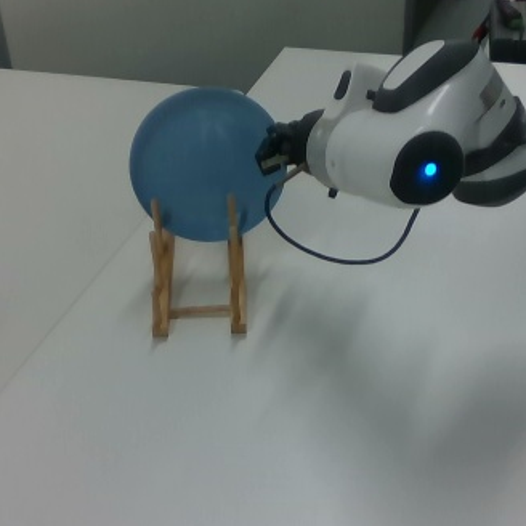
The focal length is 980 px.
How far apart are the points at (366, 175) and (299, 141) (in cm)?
16.0
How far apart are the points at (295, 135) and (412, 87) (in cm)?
18.4
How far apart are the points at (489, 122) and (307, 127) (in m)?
0.205
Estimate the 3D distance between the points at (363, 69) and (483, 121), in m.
0.145
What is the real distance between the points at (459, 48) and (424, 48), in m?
0.041
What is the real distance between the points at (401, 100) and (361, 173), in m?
0.078
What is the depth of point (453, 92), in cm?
90.4
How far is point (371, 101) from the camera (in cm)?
100.4
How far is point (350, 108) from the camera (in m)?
0.994
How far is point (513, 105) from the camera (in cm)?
94.6
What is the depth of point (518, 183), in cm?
96.1
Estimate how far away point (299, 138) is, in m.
1.061
